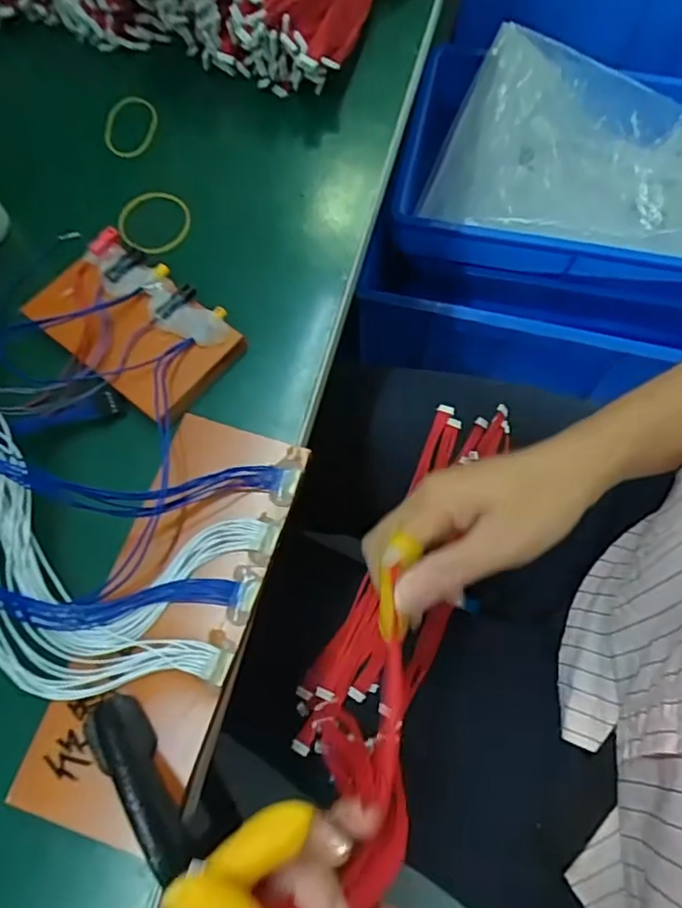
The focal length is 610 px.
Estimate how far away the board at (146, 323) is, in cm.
35.5
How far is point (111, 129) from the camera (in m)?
0.433
